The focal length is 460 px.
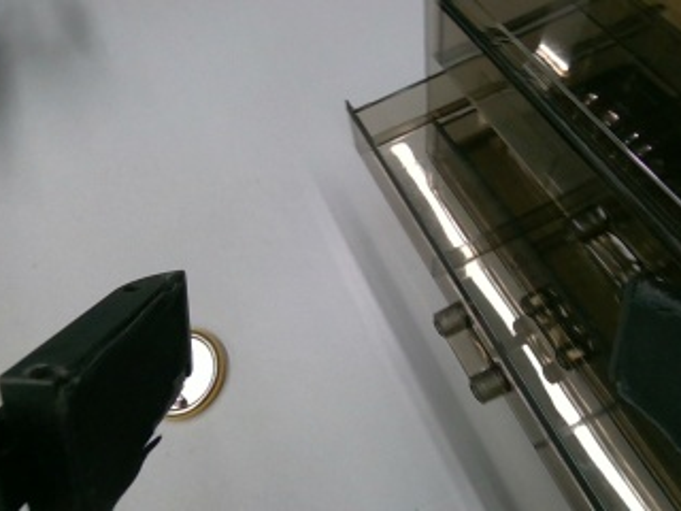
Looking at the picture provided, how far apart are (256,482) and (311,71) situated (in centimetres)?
24.4

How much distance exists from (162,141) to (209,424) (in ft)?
0.603

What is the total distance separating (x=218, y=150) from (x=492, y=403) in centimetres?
21.3

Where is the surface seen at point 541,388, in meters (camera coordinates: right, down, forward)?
(0.086, 0.057, 0.194)

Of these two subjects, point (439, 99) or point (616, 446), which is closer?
point (616, 446)

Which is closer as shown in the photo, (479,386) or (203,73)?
(479,386)

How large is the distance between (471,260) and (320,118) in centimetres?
13.1

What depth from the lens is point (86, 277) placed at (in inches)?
10.50

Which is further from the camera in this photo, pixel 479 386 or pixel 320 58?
pixel 320 58

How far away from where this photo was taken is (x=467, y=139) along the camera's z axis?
209 mm

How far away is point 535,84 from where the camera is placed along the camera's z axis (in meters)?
0.138

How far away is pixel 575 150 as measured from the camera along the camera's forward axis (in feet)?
0.426

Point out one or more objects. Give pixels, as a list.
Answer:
- disc [201,373]

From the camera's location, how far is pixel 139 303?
7.6 cm

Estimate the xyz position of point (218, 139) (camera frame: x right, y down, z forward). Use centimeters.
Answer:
(-7.7, -7.3, 29.4)

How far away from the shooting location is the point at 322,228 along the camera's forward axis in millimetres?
251

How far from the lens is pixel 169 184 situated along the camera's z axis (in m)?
0.285

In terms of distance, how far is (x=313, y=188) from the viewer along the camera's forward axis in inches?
10.37
